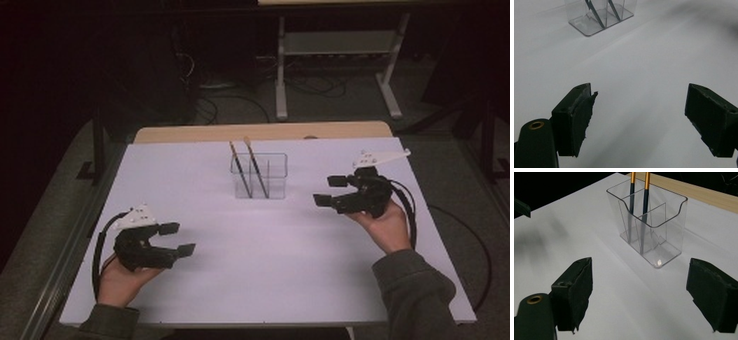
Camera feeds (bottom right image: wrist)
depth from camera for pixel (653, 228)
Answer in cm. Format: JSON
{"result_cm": 19}
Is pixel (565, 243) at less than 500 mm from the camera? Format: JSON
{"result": true}
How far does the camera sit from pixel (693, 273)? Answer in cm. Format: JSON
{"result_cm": 9}
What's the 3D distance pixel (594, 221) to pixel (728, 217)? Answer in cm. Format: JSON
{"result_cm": 30}
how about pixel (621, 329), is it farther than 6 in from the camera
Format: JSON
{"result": true}
